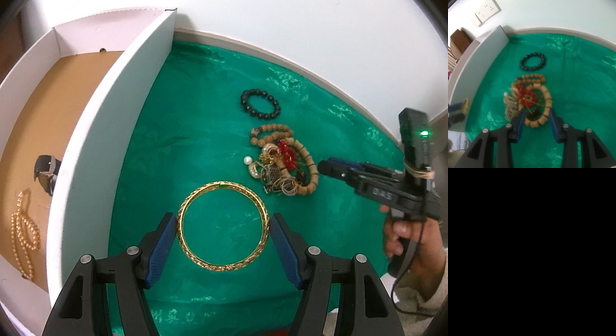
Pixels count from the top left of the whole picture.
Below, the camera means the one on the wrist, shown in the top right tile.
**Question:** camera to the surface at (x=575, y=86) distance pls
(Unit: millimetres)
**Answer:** 154 millimetres.

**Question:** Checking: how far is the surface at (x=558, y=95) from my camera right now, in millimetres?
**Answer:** 158 millimetres.

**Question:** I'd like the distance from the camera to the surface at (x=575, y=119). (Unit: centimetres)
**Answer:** 12.5 centimetres.

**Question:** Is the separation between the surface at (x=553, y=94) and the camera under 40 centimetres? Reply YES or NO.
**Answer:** YES.

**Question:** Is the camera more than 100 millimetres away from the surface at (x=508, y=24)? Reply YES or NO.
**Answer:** YES.

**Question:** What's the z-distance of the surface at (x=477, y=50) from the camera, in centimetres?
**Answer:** 22.0 centimetres.

